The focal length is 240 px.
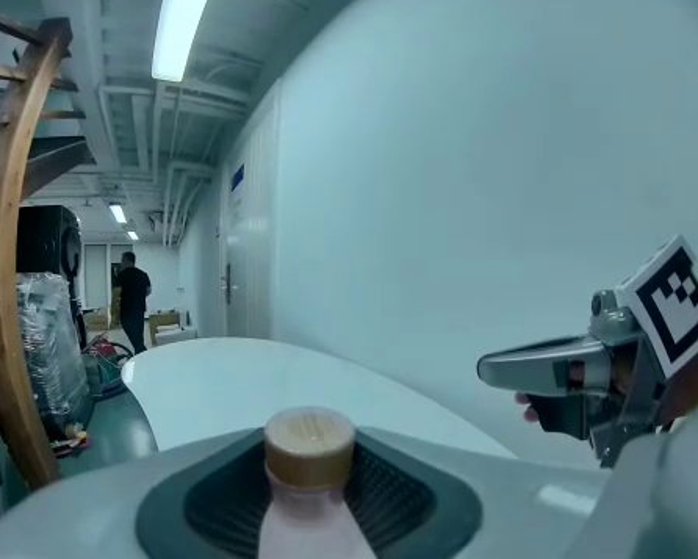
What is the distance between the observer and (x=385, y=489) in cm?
6.2

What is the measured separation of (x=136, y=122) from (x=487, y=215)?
2255 millimetres

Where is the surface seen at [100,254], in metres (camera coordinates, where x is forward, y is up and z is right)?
(2.552, 0.566, -3.922)

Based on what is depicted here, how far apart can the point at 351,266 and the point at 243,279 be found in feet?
3.271

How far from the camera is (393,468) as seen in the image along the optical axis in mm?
63

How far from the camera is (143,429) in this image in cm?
96.7

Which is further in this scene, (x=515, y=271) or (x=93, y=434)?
(x=93, y=434)

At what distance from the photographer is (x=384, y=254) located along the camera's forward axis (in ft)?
2.034

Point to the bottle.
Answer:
(313, 536)

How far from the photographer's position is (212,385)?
1.466 feet

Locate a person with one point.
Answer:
(132, 299)

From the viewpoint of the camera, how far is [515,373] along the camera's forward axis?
15.6 centimetres

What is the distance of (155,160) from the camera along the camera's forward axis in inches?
66.34

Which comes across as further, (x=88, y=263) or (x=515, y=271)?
(x=88, y=263)

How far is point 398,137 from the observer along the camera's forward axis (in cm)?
58.5

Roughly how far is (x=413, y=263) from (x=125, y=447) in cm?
174.6

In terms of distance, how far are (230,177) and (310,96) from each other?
1114 millimetres

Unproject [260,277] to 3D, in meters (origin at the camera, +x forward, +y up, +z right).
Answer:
(1.182, 0.015, -0.462)

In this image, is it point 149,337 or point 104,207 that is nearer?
point 104,207
